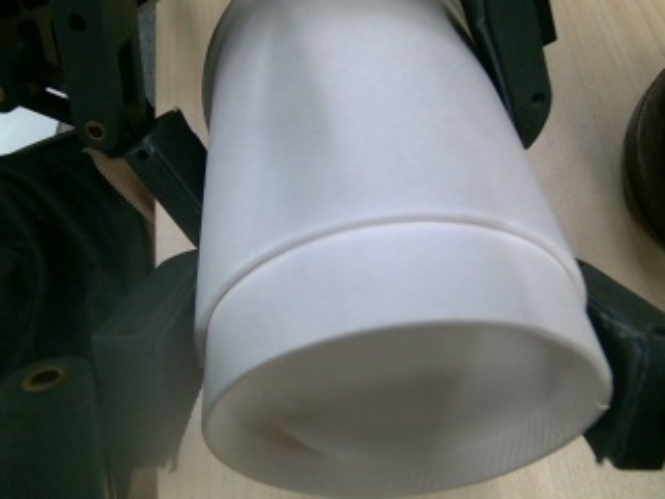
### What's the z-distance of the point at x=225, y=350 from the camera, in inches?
The point at x=225, y=350 appears at a camera distance of 2.5 in.

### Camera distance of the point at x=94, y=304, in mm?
The depth of the point at x=94, y=304 is 244 mm.

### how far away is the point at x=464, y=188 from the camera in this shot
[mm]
Relative to the camera, the point at x=464, y=188 sits at a depth of 63 mm.

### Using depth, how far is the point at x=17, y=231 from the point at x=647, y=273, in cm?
The vector from the point at x=17, y=231 to the point at x=647, y=273 has a length of 29.4 cm.

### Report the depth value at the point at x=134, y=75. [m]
From where the picture was taken, the point at x=134, y=75 is about 0.098 m away.

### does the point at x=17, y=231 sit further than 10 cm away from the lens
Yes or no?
yes

